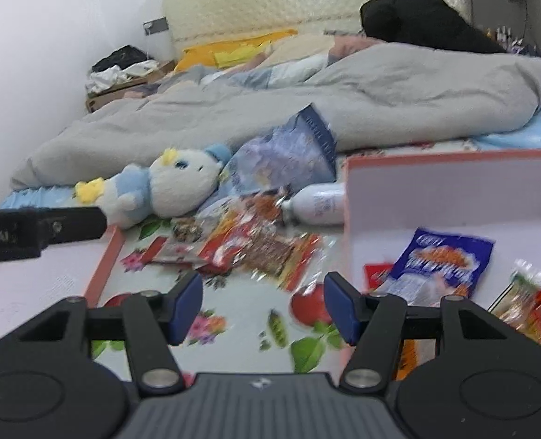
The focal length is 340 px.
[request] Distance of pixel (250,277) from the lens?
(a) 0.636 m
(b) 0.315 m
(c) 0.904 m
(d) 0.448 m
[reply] (d)
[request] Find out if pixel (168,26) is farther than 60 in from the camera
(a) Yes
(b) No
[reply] (a)
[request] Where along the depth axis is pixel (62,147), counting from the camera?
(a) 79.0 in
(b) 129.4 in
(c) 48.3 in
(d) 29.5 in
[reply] (d)
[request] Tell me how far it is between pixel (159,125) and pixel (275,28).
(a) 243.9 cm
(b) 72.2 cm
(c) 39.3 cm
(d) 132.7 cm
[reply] (d)
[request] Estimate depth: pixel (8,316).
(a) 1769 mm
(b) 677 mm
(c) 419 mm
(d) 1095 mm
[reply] (c)
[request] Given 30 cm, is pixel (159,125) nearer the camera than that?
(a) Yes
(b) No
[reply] (b)
